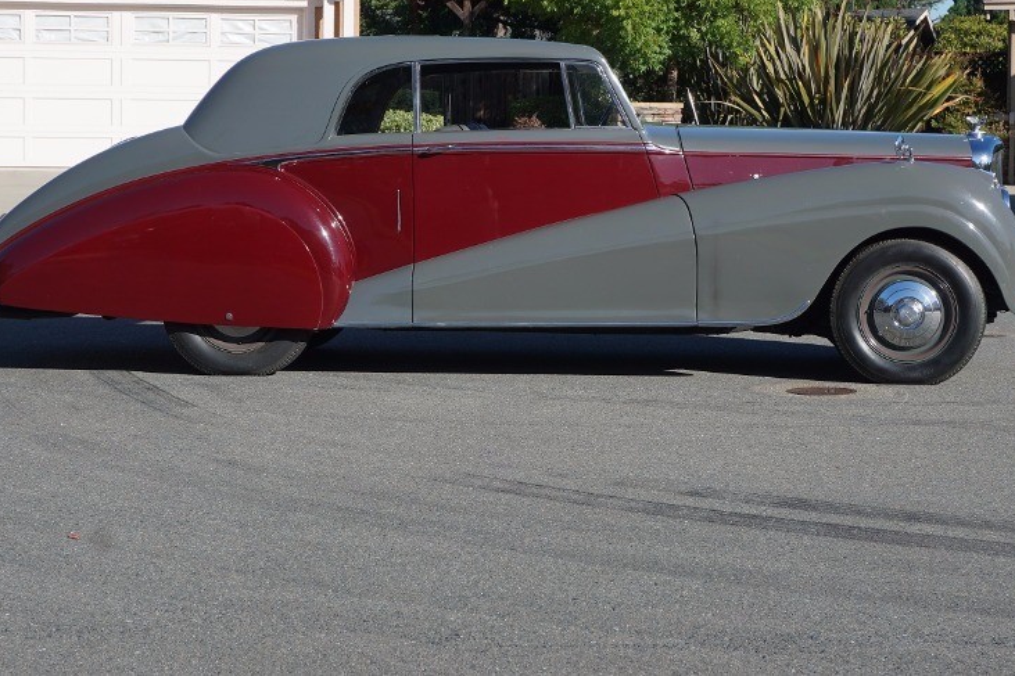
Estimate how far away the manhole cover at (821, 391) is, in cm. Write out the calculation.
Opposite edges: (787, 391), (856, 391)
Actual size ~ 35.7 cm
Apparent size = 856 - 787 = 69 px
Focal length ~ 1790 px
Depth = focal length * actual size / apparent size = 1790 * 35.7 / 69 = 926.1 cm
